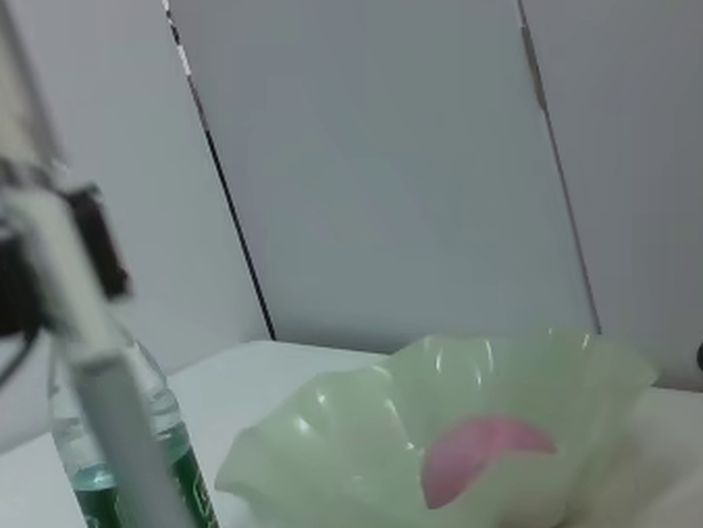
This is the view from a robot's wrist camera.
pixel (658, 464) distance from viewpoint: 61.5 centimeters
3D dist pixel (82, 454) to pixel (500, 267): 33.1 centimeters
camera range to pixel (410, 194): 84.9 centimeters
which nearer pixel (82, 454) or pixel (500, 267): pixel (82, 454)
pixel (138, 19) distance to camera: 100.9 centimeters
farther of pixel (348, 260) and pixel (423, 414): pixel (348, 260)
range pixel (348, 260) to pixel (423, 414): 26.4 centimeters
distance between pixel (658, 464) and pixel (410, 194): 29.7 centimeters
